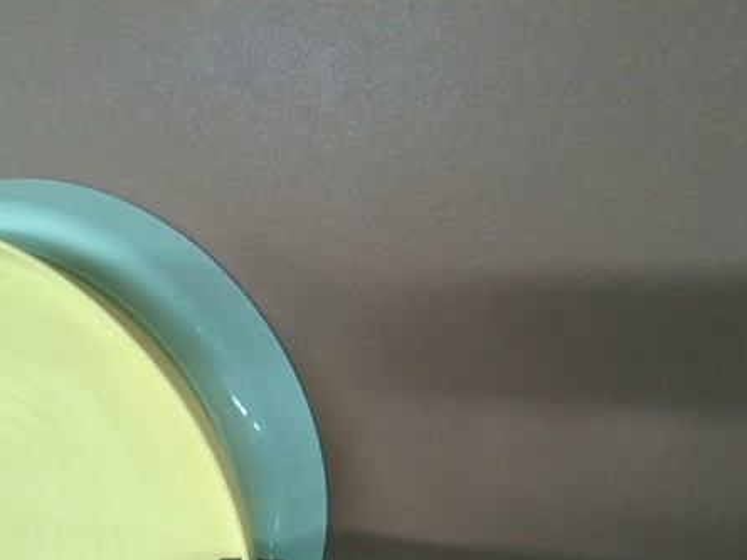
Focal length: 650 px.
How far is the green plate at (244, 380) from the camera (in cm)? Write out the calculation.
Actual size ≈ 12.9 cm
Opposite edges: (16, 180), (327, 521)
Size in the image = √((327 - 16)² + (521 - 180)²) = 462 px
Distance from the camera = focal length · actual size / size in the image = 650 · 12.9 / 462 = 18.1 cm
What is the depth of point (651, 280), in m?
0.141
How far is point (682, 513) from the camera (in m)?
0.151
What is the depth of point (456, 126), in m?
0.145
